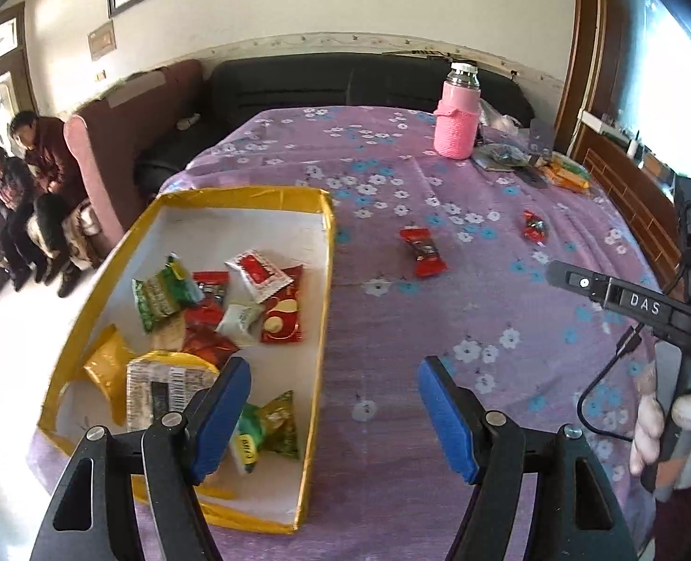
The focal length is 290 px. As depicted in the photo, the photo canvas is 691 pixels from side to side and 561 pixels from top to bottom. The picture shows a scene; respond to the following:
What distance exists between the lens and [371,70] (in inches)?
47.02

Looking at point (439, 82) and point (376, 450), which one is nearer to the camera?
point (376, 450)

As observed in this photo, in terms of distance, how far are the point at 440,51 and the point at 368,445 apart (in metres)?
1.827

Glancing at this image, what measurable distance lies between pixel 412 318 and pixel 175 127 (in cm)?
163.8

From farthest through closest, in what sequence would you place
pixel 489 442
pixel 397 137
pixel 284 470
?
pixel 397 137, pixel 284 470, pixel 489 442

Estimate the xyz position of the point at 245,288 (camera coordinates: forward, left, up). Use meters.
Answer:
(0.263, 0.095, -0.007)

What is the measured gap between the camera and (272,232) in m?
0.316

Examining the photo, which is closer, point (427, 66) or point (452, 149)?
point (452, 149)

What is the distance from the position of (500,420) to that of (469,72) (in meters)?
0.513

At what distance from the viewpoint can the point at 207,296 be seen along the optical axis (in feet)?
0.772

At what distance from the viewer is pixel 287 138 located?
51.4cm

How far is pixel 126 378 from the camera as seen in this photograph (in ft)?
0.536

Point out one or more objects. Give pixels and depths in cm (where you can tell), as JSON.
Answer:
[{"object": "pink knitted sleeve", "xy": [458, 117], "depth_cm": 41.7}, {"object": "yellow-rimmed white box", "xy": [327, 277]}, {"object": "dark sofa", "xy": [325, 89], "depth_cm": 126.0}]

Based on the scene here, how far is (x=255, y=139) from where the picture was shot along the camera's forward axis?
0.501m

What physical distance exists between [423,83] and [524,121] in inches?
23.86

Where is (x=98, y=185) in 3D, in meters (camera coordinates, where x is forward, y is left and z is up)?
(0.883, 1.093, 0.433)

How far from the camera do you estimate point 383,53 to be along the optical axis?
1.195 m

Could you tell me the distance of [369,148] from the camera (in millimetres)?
488
